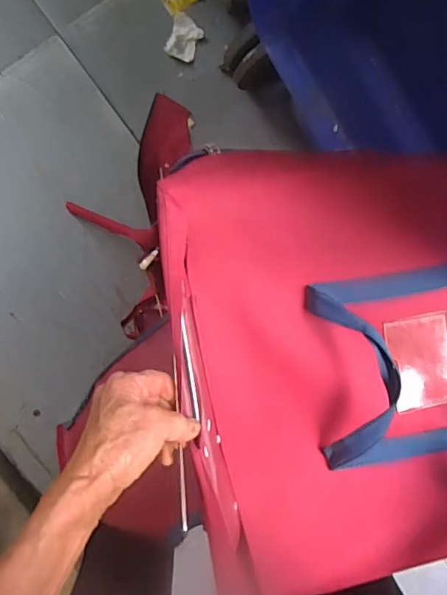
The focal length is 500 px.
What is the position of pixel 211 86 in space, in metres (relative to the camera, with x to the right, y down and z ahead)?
(-0.025, -0.440, 1.020)

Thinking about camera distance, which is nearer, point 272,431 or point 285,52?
point 272,431

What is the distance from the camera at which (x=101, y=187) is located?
1.003 metres

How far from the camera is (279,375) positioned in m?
0.483

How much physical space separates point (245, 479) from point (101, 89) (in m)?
0.825

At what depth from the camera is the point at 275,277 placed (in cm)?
46.2

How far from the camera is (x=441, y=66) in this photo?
1.563 ft

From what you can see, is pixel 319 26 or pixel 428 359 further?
pixel 319 26

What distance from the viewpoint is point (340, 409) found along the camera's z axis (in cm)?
48.8

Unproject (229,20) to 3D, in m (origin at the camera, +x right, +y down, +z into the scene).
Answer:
(0.012, -0.561, 0.983)

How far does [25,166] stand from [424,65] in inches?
30.83

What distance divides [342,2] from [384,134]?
0.162 metres

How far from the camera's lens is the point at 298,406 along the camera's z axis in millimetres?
490

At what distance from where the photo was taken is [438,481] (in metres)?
0.503

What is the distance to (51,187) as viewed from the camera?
100.1cm

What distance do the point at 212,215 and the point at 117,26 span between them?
0.769m

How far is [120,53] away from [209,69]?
18.4cm

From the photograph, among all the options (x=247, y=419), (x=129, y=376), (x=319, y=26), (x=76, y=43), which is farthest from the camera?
(x=76, y=43)

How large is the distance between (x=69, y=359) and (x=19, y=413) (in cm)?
14.6

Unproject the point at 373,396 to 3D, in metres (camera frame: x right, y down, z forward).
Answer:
(0.143, 0.094, 0.480)

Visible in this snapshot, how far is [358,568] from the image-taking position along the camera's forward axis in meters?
0.481

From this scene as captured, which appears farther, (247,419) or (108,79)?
(108,79)

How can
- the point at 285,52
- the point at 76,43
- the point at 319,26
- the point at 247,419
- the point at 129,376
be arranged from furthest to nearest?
the point at 76,43 > the point at 285,52 > the point at 319,26 > the point at 247,419 > the point at 129,376
